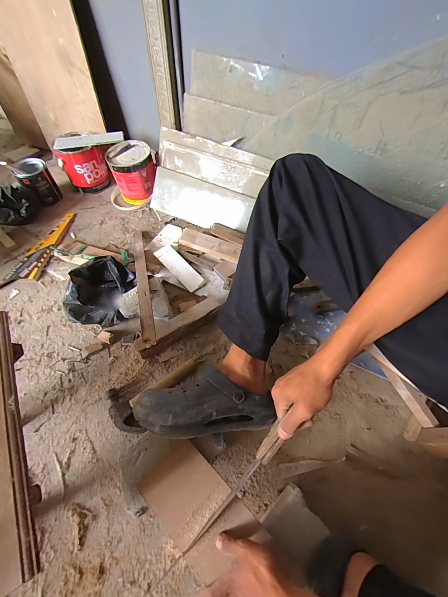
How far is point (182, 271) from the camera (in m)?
0.76
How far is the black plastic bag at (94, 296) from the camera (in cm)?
68.2
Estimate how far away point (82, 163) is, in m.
0.89
